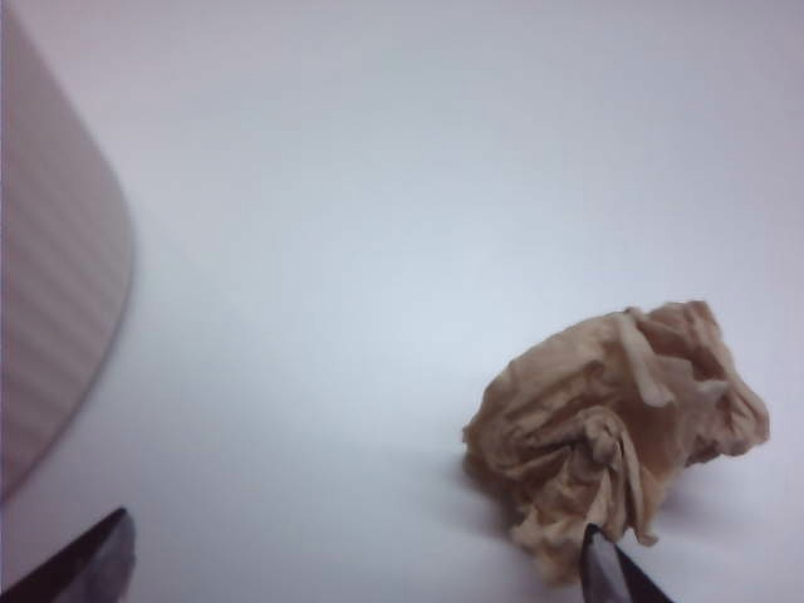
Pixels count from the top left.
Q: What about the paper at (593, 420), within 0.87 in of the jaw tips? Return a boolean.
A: False
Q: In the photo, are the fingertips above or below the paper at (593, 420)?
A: Below
